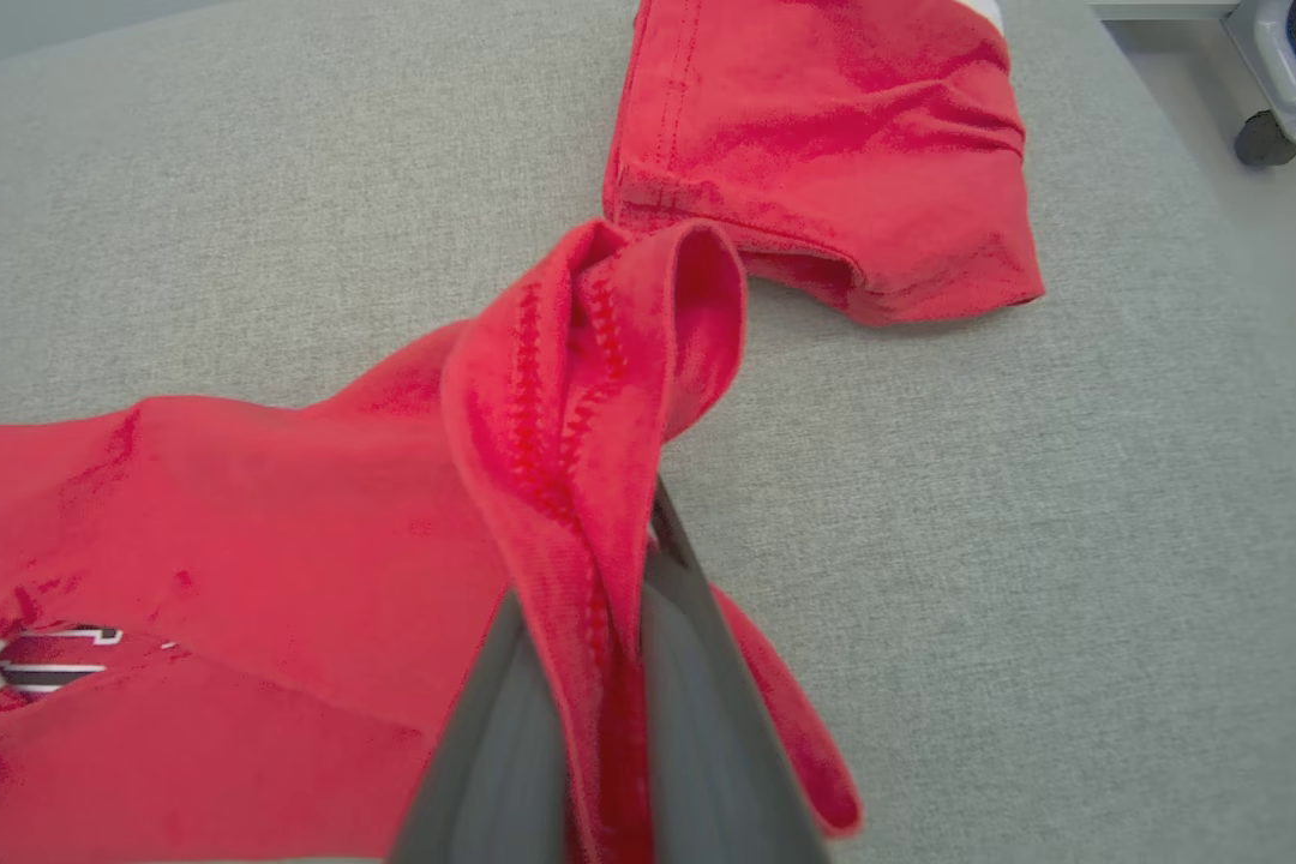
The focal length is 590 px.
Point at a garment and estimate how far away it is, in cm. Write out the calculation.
Pixel: (821, 127)
Edges: (609, 162), (1021, 162)
Span in pixels = 1021 - 609 = 412 px
Real span ≈ 14.7 cm
Depth = focal length * real span / span in pixels = 590 * 14.7 / 412 = 21.1 cm
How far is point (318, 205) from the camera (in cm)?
25.5
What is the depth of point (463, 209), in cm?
24.8
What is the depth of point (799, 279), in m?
0.207
